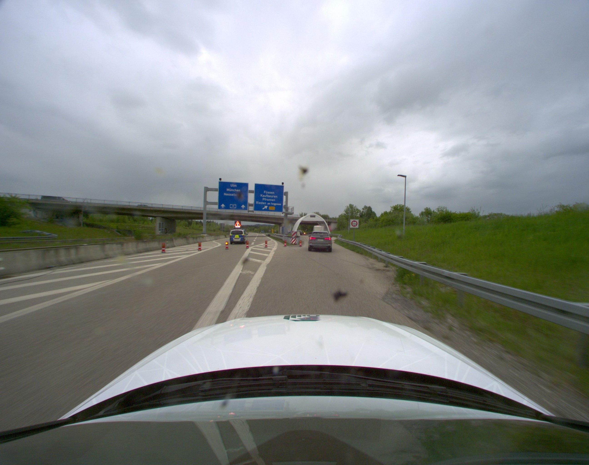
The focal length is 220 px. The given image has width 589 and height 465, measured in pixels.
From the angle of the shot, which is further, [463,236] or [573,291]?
[463,236]

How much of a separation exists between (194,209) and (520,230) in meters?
71.9

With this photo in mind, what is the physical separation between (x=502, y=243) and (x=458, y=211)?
23.8m

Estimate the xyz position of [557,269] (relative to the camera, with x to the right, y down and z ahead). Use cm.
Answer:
(718, 104, 612)

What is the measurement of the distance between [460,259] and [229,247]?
61.9 ft

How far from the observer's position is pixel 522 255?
8413 mm

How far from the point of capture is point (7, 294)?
18.2 feet

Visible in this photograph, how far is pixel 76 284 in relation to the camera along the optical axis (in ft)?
21.5

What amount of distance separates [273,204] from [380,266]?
31.9 m

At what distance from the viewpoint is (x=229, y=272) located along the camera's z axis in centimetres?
848

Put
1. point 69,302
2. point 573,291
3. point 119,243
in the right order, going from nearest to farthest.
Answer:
point 69,302
point 573,291
point 119,243

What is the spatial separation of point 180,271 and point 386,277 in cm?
778

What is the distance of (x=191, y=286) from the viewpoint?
6268 millimetres

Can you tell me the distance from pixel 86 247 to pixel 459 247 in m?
20.0

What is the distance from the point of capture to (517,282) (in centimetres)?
598

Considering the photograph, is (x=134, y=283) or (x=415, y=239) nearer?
(x=134, y=283)

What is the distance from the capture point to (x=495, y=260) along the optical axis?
8.71 m

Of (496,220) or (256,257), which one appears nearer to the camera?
(256,257)

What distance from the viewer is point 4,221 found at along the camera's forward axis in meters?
35.1

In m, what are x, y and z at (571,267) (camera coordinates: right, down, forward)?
(8.04, 1.04, 6.49)

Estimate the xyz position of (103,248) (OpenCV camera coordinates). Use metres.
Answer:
(-11.30, 0.99, 12.78)

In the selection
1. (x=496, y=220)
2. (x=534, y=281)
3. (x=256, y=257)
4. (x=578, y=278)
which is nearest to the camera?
(x=578, y=278)

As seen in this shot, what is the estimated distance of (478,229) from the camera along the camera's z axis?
53.3 feet
